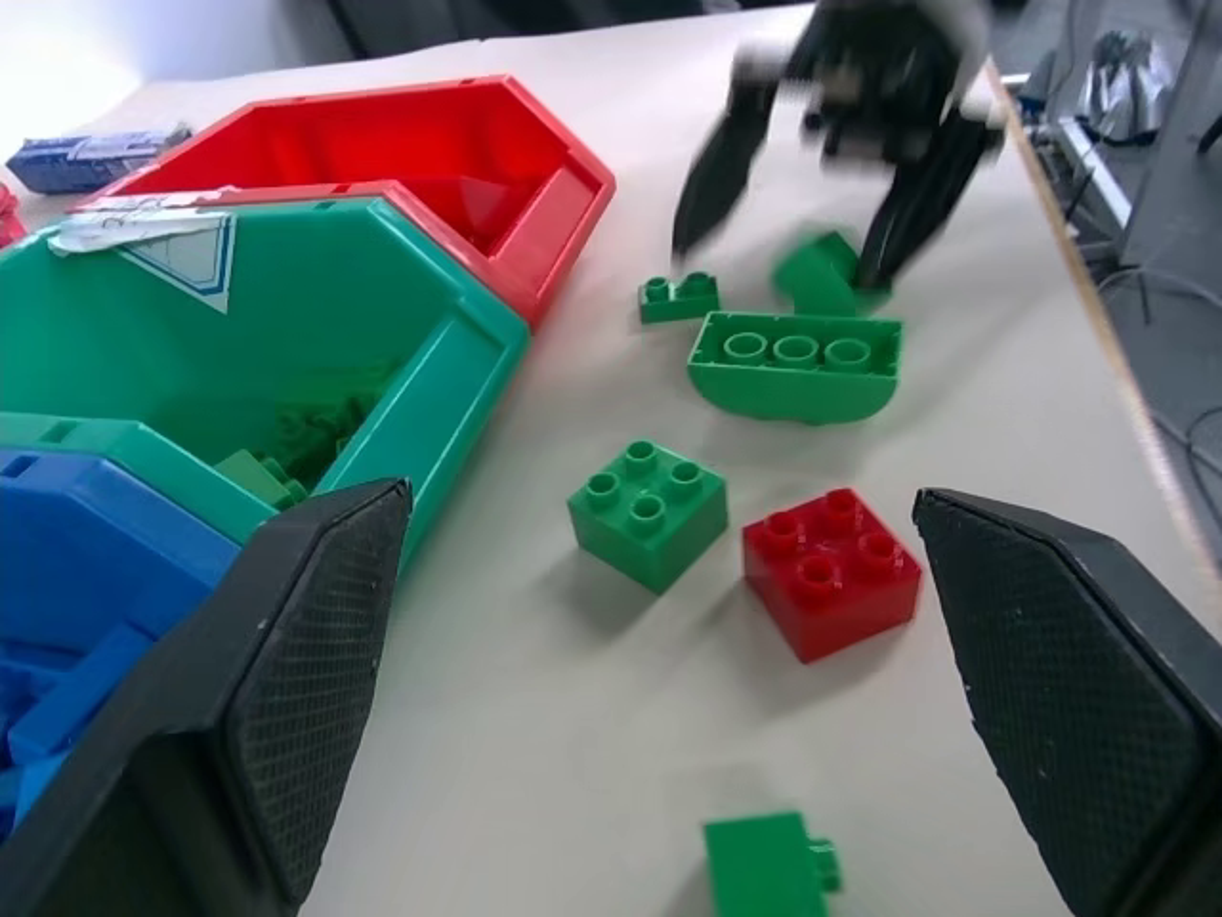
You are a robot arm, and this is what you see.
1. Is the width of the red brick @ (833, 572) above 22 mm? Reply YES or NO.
YES
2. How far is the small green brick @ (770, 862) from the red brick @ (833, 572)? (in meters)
0.065 m
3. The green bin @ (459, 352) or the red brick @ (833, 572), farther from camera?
the green bin
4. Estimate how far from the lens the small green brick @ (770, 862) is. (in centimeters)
13.8 cm
